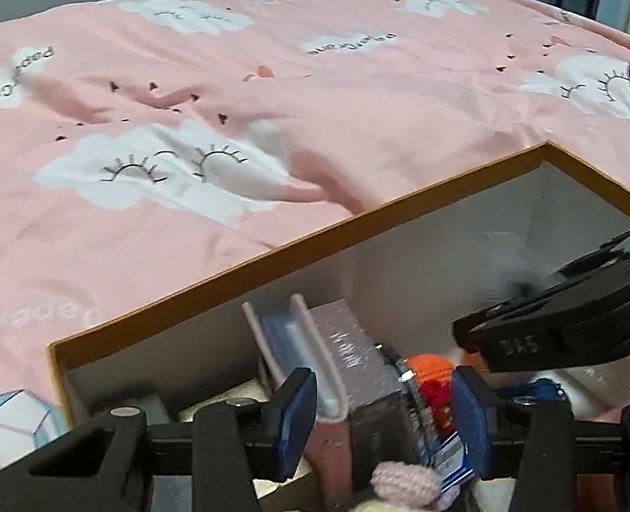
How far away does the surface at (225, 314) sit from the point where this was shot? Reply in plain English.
I'd say 0.235 m.
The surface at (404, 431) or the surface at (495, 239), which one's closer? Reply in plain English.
The surface at (404, 431) is closer to the camera.
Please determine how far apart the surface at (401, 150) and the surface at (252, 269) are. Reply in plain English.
0.226 m or so.
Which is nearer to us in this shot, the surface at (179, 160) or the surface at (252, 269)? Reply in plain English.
The surface at (252, 269) is the nearer one.
